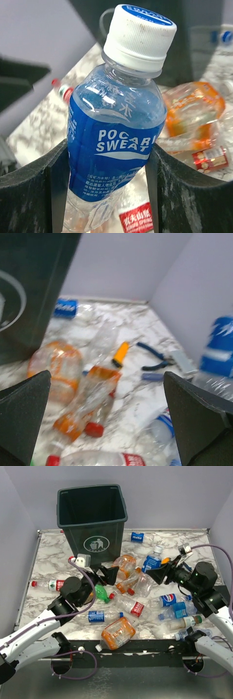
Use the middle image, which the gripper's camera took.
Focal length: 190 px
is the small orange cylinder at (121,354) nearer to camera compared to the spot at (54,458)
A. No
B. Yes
A
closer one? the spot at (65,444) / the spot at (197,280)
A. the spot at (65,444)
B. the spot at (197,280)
A
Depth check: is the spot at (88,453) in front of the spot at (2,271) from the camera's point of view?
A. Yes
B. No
B
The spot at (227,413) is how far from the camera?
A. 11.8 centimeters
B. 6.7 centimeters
B
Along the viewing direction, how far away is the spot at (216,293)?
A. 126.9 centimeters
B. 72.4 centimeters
B
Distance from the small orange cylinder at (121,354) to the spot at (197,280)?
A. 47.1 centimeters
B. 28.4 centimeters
A
